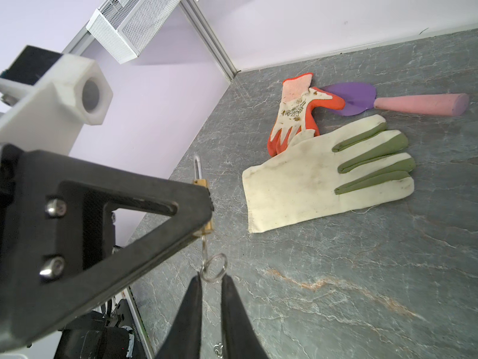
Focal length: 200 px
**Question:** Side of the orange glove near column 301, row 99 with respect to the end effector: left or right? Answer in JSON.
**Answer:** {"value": "right"}

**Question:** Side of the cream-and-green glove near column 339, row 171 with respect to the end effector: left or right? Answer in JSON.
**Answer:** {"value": "right"}

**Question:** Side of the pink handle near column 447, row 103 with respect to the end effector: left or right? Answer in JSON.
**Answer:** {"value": "right"}

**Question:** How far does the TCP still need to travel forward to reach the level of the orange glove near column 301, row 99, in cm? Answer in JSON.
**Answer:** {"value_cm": 38.9}

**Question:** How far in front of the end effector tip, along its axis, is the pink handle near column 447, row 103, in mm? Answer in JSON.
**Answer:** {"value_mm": 194}

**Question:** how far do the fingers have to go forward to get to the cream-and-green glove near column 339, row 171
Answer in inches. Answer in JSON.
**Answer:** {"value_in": 8.7}

